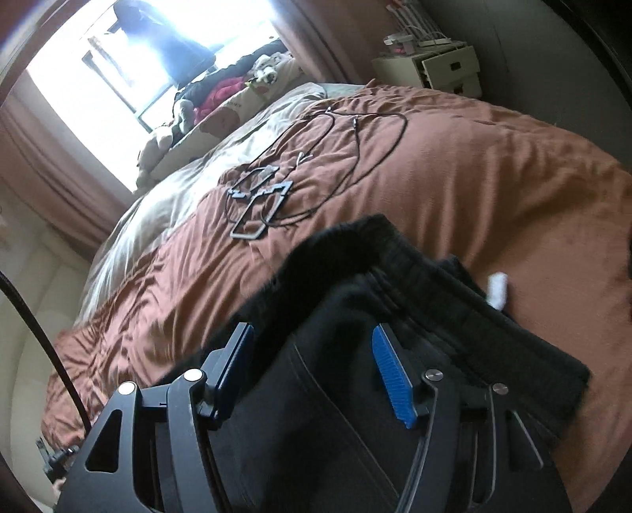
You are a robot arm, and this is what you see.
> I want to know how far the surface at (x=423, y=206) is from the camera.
211 millimeters
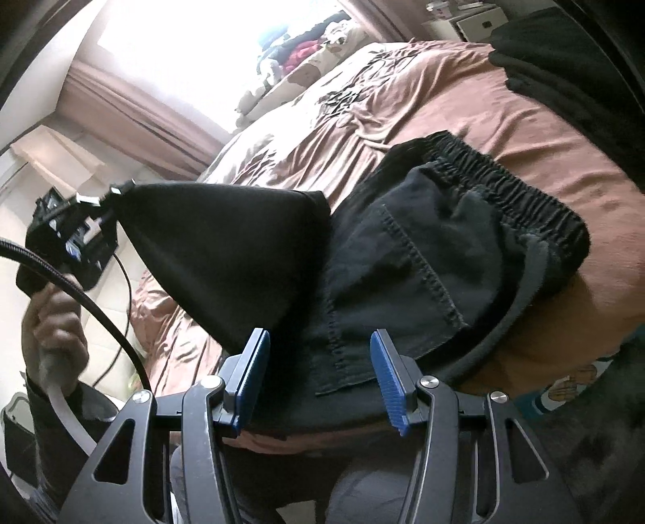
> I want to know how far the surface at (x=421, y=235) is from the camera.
197 millimeters
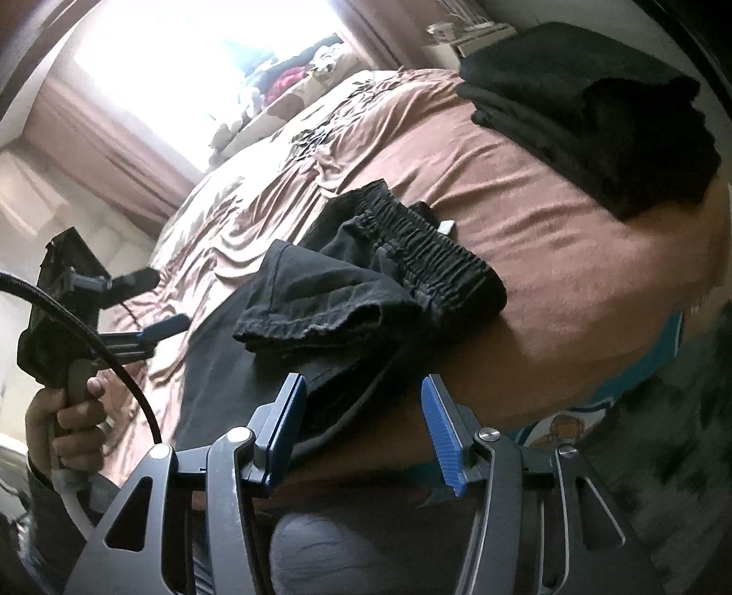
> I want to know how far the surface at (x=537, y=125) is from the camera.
201 millimeters
